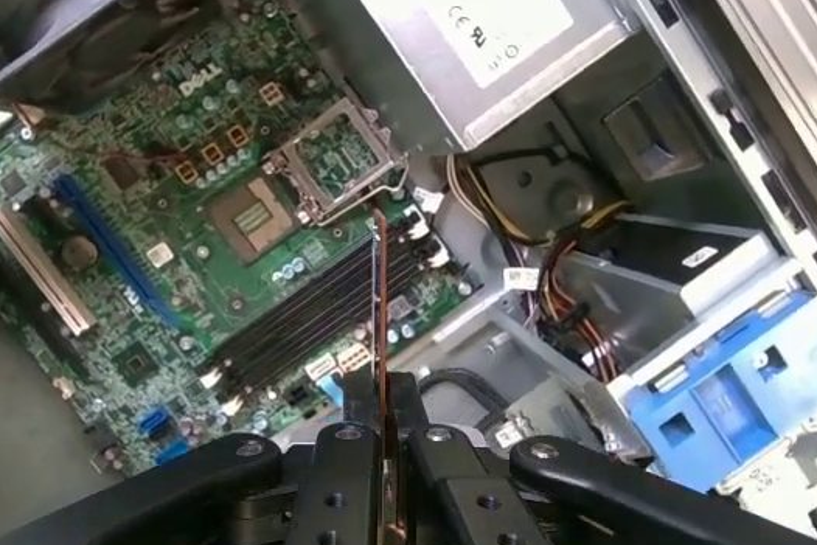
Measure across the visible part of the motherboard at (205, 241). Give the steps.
Real size ~ 24.7 cm
Opposite edges: (37, 362), (375, 121)
Size in the image = sqrt((375 - 37)**2 + (362 - 121)**2) = 415 px
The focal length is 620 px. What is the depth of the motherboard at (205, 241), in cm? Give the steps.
Depth = focal length * real size / size in the image = 620 * 24.7 / 415 = 36.9 cm
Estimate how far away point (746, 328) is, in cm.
23.4
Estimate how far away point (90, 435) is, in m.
0.367
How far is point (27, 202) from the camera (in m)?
0.353
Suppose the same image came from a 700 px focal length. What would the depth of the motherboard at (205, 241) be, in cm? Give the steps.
Depth = focal length * real size / size in the image = 700 * 24.7 / 415 = 41.7 cm
